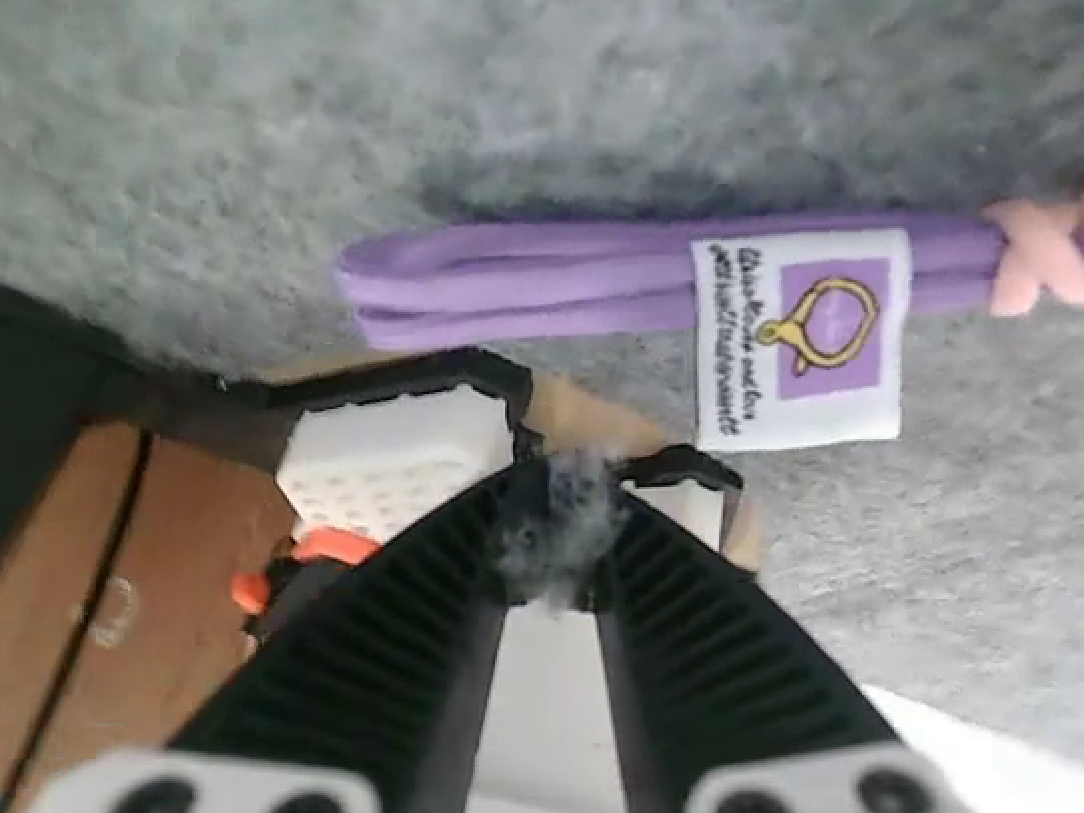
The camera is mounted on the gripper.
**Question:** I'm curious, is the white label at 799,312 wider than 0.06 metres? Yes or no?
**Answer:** No.

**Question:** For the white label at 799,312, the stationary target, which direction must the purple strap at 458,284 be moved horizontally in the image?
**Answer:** right

